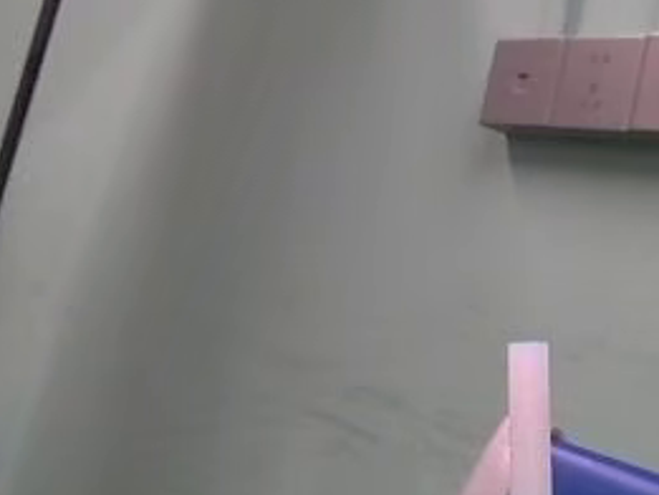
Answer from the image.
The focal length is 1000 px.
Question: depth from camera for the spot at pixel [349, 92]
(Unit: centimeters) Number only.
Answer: 114.8

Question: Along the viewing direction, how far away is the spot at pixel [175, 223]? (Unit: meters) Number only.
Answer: 1.383

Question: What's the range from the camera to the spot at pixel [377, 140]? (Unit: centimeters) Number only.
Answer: 109.7

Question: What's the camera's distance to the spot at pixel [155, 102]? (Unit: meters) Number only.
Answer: 1.488

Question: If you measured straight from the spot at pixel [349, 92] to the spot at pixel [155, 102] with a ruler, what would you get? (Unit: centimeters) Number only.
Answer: 43.9

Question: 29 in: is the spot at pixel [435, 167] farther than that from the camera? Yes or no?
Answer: Yes

